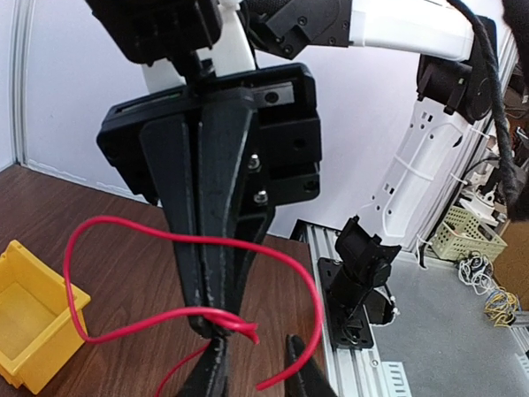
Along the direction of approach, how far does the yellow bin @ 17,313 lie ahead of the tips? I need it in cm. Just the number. 12.1
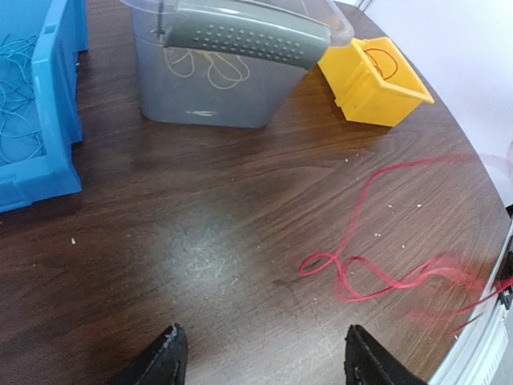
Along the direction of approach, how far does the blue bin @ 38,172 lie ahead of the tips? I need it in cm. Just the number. 5.5
